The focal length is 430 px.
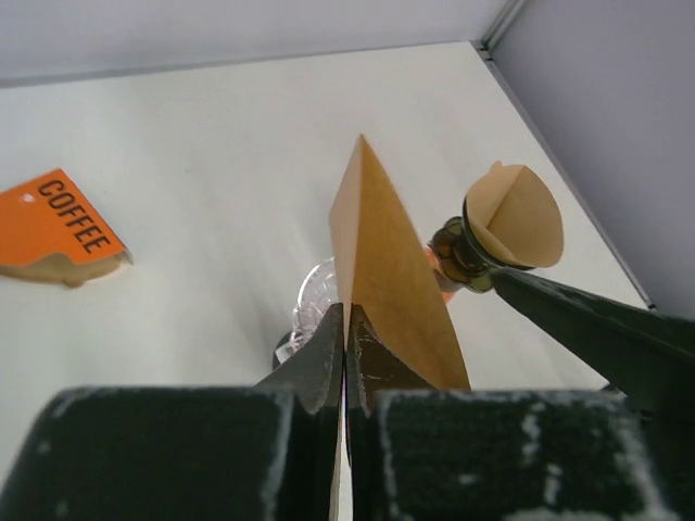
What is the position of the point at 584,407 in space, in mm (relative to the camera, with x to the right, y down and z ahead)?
(19, 11, 33)

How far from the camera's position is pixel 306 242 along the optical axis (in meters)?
0.589

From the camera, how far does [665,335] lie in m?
0.110

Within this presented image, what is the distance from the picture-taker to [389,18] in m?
0.762

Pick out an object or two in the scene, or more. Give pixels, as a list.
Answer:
- coffee filter [386, 272]
- glass dripper [313, 305]

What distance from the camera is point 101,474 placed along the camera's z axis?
0.031 m

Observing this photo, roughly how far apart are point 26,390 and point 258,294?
0.256m

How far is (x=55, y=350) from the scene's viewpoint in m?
0.446

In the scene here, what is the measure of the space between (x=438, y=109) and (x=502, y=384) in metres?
0.497

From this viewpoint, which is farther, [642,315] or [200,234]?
[200,234]

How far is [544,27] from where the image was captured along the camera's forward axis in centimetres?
84.7

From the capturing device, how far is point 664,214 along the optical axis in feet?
2.475

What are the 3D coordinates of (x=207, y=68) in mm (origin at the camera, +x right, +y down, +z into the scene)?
(-224, -304, 658)

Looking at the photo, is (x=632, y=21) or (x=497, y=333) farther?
(x=632, y=21)

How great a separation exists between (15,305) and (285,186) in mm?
349

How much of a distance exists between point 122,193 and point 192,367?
0.241 meters

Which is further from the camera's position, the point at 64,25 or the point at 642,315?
the point at 64,25

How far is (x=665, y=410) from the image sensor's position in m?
0.134
